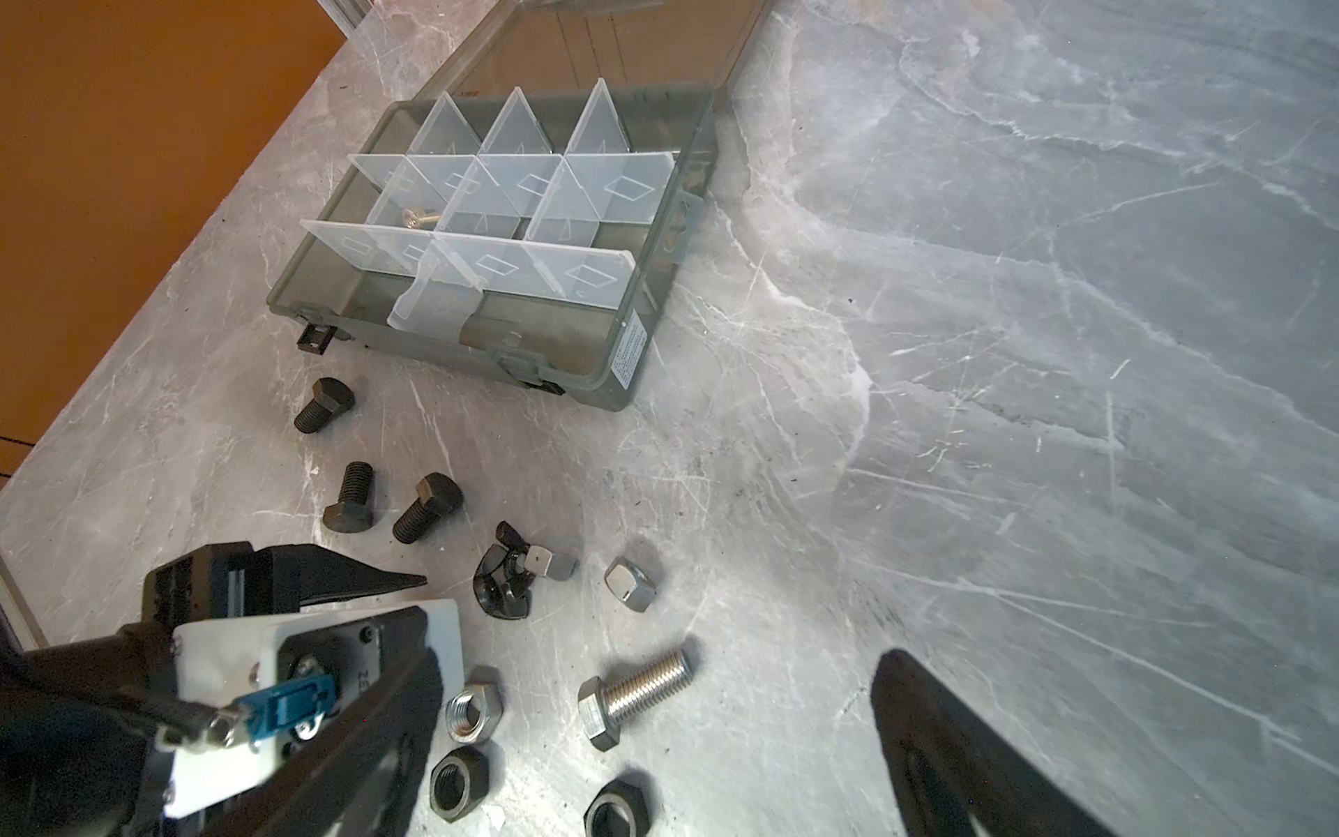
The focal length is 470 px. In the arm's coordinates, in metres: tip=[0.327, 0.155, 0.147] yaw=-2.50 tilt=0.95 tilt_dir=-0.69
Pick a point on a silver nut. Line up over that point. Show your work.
Silver nut: pixel (630, 585)
Spot straight below the gripper: (743, 655)
Gap right in the picture ≈ -0.046 m
Gap up in the picture ≈ 0.028 m
Picture right, in the arm's axes = (cos(yaw), sin(yaw)) = (cos(-2.50), sin(-2.50)) = (-0.801, -0.598)
Picture up, in the arm's axes = (-sin(yaw), cos(yaw)) = (0.598, -0.801)
Move = gap right × picture right + gap up × picture up = -0.046 × (-0.801, -0.598) + 0.028 × (0.598, -0.801) = (0.054, 0.005) m
Target = tip + move = (0.327, 0.155) + (0.054, 0.005) = (0.381, 0.160) m
Distance to move = √(0.054² + 0.005²) = 0.054 m
Already lined up (within 0.02 m)? 0.054 ≥ 0.02, so no
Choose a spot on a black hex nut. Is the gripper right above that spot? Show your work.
Black hex nut: pixel (457, 786)
Spot straight below the gripper: (743, 655)
Gap right in the picture ≈ -0.142 m
Gap up in the picture ≈ -0.053 m
Picture right, in the arm's axes = (cos(yaw), sin(yaw)) = (cos(-2.50), sin(-2.50)) = (-0.801, -0.598)
Picture up, in the arm's axes = (-sin(yaw), cos(yaw)) = (0.598, -0.801)
Move = gap right × picture right + gap up × picture up = -0.142 × (-0.801, -0.598) + (-0.053) × (0.598, -0.801) = (0.082, 0.127) m
Target = tip + move = (0.327, 0.155) + (0.082, 0.127) = (0.409, 0.282) m
Distance to move = √(0.082² + 0.127²) = 0.151 m
Lined up (within 0.02 m)? 0.151 ≥ 0.02, so no
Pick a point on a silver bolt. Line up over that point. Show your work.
Silver bolt: pixel (607, 704)
Spot straight below the gripper: (743, 655)
Gap right in the picture ≈ -0.058 m
Gap up in the picture ≈ -0.018 m
Picture right, in the arm's axes = (cos(yaw), sin(yaw)) = (cos(-2.50), sin(-2.50)) = (-0.801, -0.598)
Picture up, in the arm's axes = (-sin(yaw), cos(yaw)) = (0.598, -0.801)
Move = gap right × picture right + gap up × picture up = -0.058 × (-0.801, -0.598) + (-0.018) × (0.598, -0.801) = (0.036, 0.049) m
Target = tip + move = (0.327, 0.155) + (0.036, 0.049) = (0.363, 0.204) m
Distance to move = √(0.036² + 0.049²) = 0.061 m
Already lined up (within 0.02 m)? 0.061 ≥ 0.02, so no
